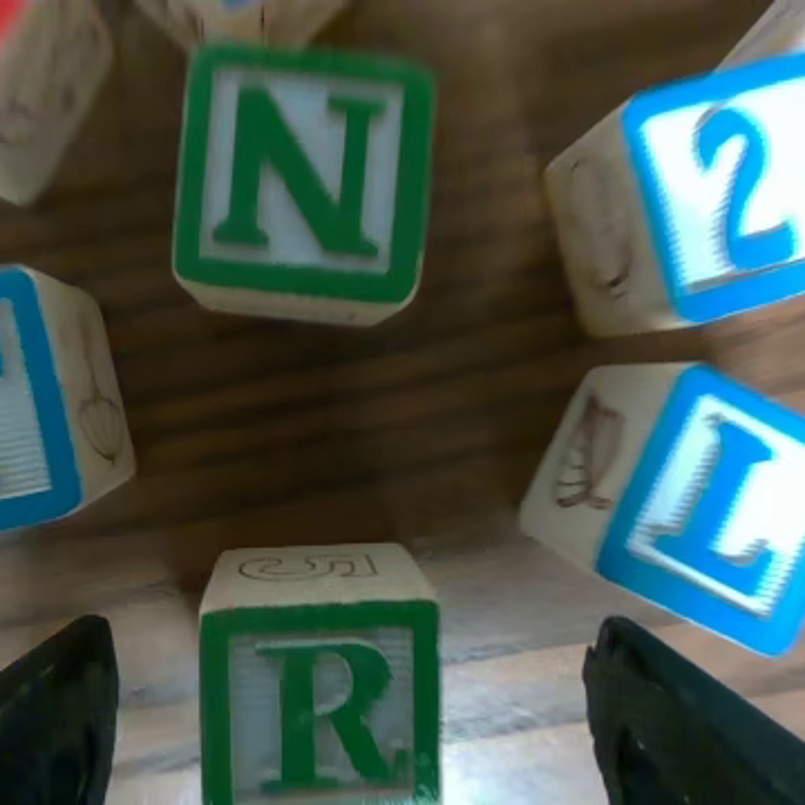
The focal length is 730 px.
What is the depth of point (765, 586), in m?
0.09
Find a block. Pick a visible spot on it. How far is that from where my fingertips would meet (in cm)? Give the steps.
Where the fingertips would meet: at (340, 660), depth ≈ 9.5 cm
Block: at (320, 701), depth ≈ 8.9 cm
Ahead = object depth − fingertip depth = 8.9 − 9.5 = -0.6 cm
Right of the fingertips ≈ -0.2 cm
Down from the fingertips ≈ 0.3 cm
Straight-line distance = √(ahead² + right² + down²) = √((-0.6)² + (-0.2)² + 0.3²) = 0.7 cm
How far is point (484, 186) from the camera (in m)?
0.12
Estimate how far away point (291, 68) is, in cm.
8.6
